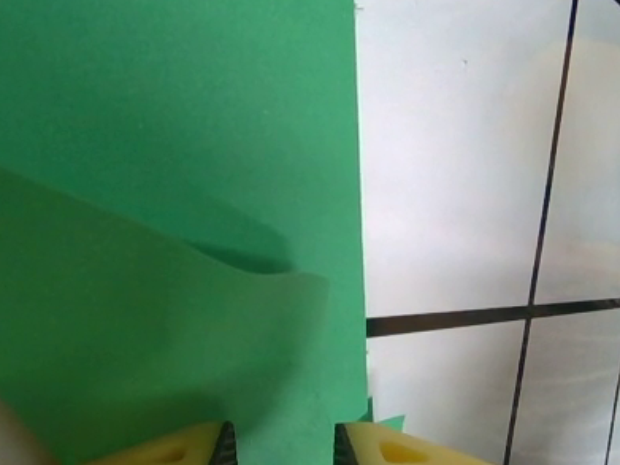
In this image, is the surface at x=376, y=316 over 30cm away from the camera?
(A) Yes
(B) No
(B)
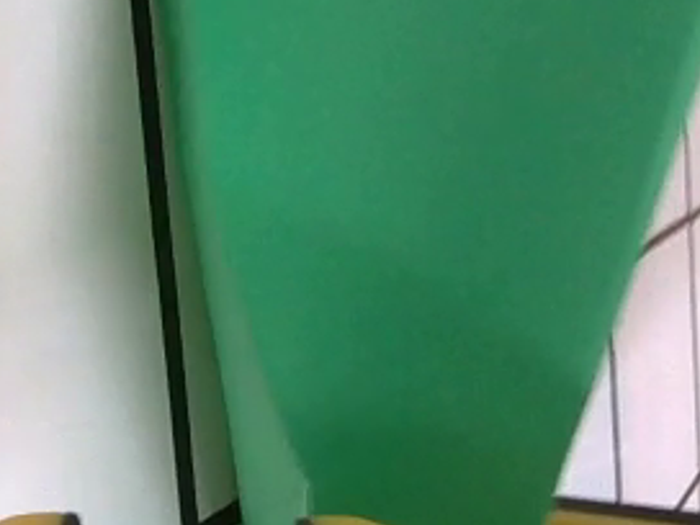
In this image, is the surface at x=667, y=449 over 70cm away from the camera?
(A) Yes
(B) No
(B)
